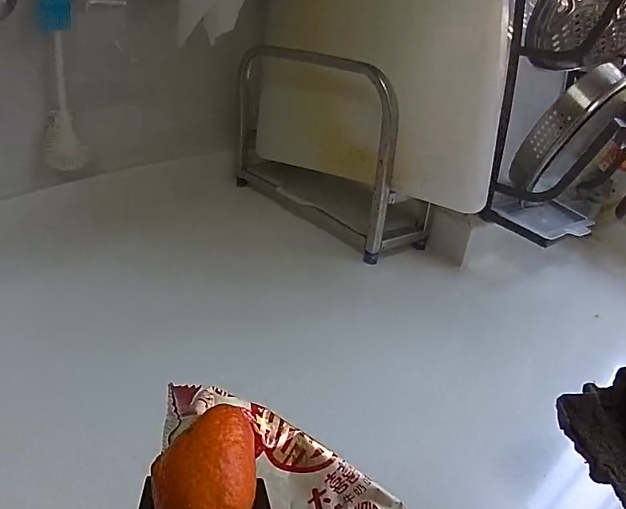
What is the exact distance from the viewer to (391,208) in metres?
0.46

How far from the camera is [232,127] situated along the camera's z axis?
55.1cm

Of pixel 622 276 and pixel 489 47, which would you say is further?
pixel 622 276

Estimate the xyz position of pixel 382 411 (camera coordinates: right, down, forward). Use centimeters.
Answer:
(4.2, 8.9, 27.4)

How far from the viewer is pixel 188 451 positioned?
89 millimetres

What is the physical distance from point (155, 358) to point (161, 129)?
0.960 feet

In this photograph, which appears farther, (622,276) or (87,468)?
(622,276)

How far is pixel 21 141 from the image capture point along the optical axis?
399 mm

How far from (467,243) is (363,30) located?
0.21 meters

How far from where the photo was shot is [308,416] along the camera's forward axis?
263 millimetres

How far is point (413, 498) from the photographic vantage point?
0.729ft

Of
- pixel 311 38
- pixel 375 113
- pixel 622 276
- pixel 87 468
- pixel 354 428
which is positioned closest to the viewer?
pixel 87 468

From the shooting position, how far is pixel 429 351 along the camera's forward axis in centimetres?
33.2

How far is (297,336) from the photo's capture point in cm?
32.9

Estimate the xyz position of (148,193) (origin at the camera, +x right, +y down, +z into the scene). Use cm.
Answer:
(-17.2, -7.0, 50.5)

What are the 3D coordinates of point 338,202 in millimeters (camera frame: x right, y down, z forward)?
(25, -50, 473)

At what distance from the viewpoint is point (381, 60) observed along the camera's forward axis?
38.7 centimetres

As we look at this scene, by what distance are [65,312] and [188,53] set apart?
30.3 cm

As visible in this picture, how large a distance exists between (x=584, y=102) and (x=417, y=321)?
241mm

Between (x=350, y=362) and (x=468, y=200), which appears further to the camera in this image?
(x=468, y=200)

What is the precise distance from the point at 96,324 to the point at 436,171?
0.903 ft

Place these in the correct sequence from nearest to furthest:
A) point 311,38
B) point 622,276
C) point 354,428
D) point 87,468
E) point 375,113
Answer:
point 87,468 < point 354,428 < point 375,113 < point 311,38 < point 622,276

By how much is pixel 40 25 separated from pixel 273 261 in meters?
0.31
